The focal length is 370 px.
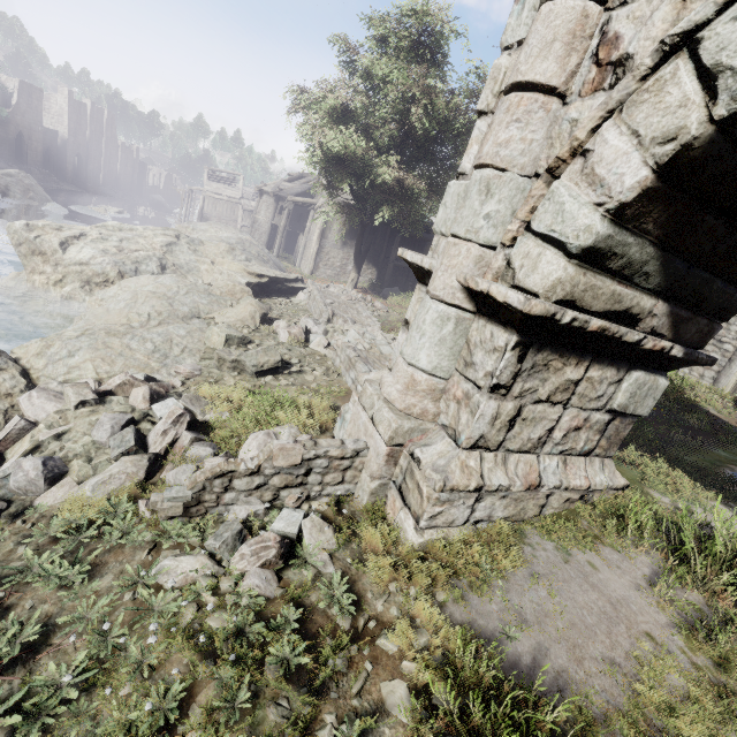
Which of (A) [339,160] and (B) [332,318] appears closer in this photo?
(B) [332,318]

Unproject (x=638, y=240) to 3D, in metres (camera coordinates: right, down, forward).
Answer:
(2.06, -0.98, 2.81)

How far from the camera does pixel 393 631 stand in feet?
9.59

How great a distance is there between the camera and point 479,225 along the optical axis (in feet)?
11.2

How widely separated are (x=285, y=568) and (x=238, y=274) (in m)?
12.4

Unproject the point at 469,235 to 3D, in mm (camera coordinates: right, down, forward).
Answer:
(950, -1254, 3475)

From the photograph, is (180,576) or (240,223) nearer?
(180,576)

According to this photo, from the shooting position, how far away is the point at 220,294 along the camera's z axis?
12406 millimetres

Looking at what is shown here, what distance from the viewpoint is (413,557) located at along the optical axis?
352cm

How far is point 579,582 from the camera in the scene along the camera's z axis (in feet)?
11.3

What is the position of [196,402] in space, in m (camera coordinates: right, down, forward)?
(-2.66, 0.53, 5.70)

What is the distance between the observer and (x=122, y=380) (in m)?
5.89

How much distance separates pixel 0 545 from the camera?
364 cm

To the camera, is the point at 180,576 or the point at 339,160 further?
the point at 339,160

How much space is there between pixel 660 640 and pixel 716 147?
3.68 metres

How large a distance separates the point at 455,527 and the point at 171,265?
1471 centimetres

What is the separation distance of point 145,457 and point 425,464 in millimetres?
3502

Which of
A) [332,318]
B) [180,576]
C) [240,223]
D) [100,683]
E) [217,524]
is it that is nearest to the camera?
[100,683]

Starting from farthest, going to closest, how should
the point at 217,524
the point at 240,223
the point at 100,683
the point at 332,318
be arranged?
the point at 240,223
the point at 332,318
the point at 217,524
the point at 100,683

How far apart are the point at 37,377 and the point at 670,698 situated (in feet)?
28.8

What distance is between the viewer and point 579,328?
315 cm

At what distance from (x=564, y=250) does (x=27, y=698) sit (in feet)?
15.9

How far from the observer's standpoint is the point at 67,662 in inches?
101
